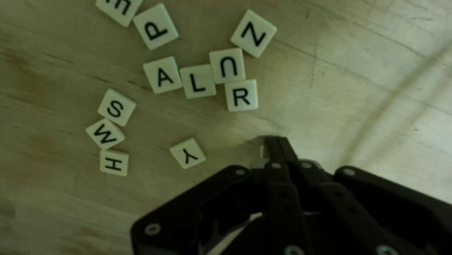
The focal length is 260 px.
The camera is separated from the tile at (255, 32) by 13.9 cm.
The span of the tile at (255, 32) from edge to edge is 1.9 cm.
